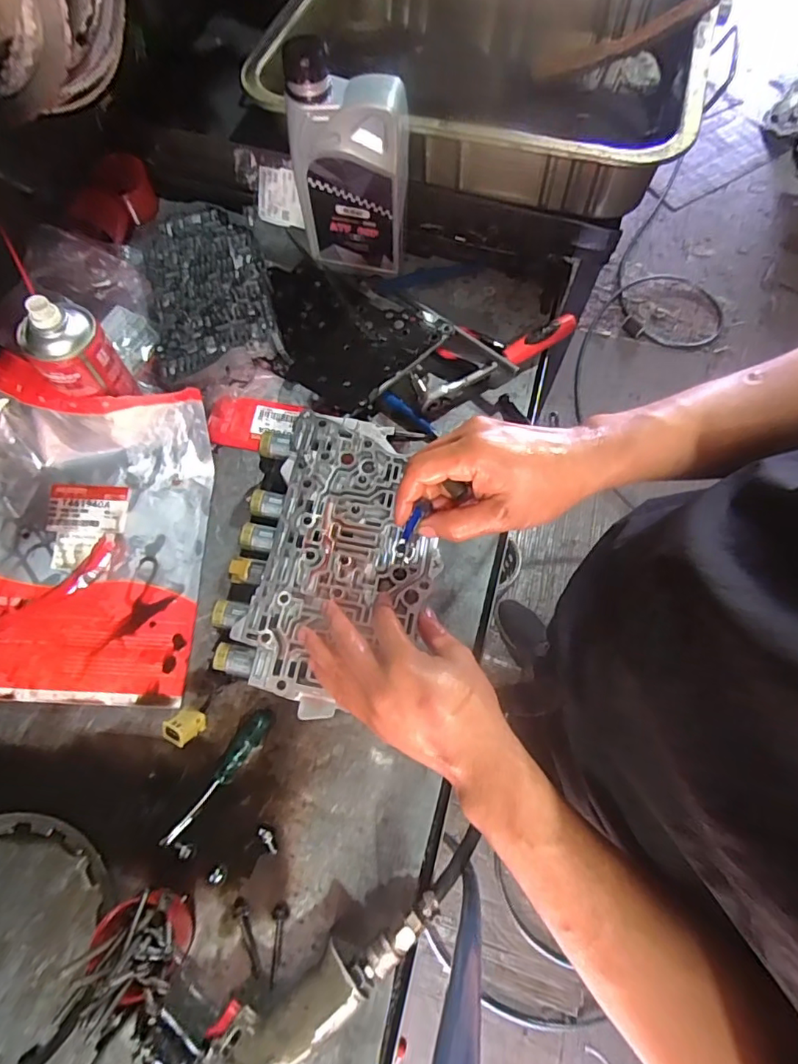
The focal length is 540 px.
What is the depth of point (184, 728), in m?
0.462
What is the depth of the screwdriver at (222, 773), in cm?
49.8
